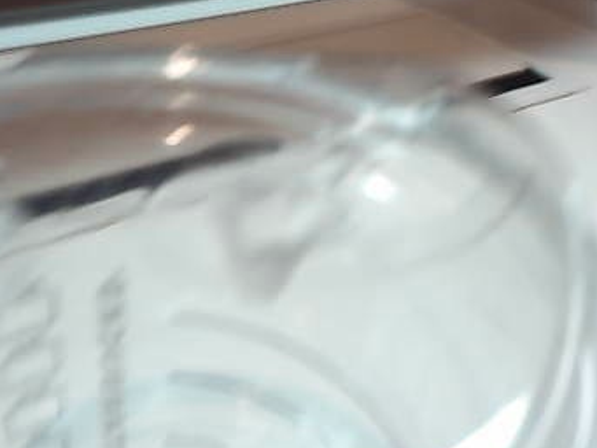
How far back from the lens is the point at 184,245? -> 25.7cm
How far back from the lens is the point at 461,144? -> 32.7cm
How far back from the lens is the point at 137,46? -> 37.8cm
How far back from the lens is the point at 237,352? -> 21.8cm
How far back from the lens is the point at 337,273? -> 25.2cm
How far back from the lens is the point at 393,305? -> 24.1cm
